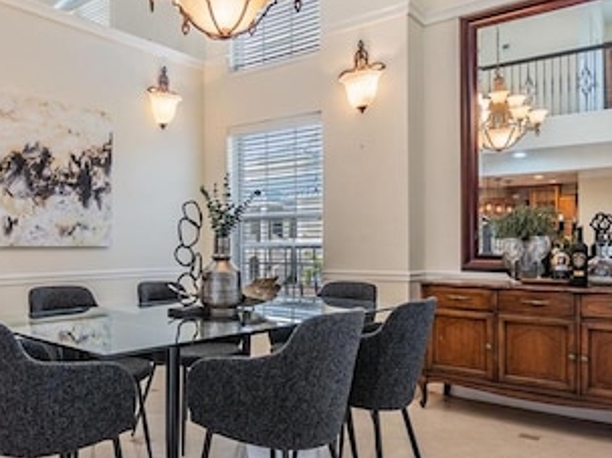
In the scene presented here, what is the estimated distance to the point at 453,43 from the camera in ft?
14.8

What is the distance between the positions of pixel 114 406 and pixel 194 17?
6.02ft

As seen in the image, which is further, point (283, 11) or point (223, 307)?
point (283, 11)

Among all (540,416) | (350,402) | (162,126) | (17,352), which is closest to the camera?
(17,352)

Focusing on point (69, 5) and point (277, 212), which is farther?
point (69, 5)

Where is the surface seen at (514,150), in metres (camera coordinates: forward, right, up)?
(4.23, 1.38, 0.53)

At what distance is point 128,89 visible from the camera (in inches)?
181

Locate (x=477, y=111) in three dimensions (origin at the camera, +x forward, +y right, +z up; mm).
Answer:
(4364, 1177, 832)

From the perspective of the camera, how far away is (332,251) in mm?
4693

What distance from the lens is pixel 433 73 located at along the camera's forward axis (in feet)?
15.0

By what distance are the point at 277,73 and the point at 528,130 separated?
2095 mm

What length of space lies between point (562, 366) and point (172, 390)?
2.57 metres

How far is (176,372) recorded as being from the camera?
1902 millimetres

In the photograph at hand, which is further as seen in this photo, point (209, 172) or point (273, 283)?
point (209, 172)

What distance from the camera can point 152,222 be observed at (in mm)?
4829

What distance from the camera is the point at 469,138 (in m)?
4.37

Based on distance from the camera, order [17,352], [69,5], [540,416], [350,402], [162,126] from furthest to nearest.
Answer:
1. [69,5]
2. [162,126]
3. [540,416]
4. [350,402]
5. [17,352]

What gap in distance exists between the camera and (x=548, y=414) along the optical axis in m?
4.04

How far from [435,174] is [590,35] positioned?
1260mm

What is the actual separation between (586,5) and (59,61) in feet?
12.0

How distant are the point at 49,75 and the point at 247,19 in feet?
6.97

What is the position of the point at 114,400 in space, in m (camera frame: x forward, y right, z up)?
(1.82, -0.68, -0.61)

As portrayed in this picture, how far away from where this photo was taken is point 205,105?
5.43 meters
